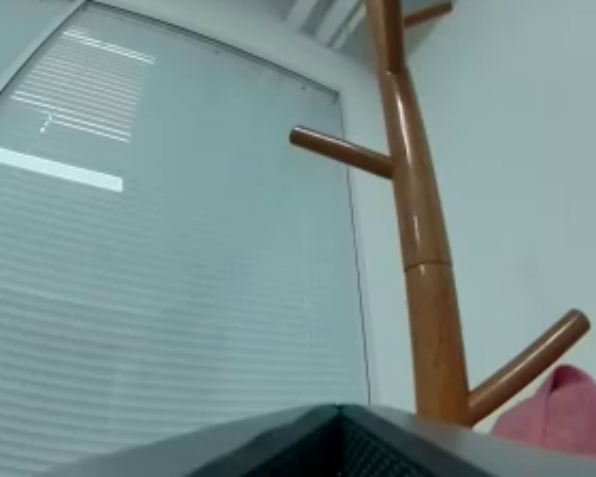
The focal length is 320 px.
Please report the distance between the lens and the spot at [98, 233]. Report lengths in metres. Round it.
0.61 m or so.
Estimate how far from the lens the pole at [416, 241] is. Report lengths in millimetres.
The pole at [416, 241] sits about 177 mm away.
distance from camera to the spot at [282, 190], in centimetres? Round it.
Maybe 88 cm.
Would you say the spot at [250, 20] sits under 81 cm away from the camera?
No
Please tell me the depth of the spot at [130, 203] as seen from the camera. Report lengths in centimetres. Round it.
Depth: 67 cm.
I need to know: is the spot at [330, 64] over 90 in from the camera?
No
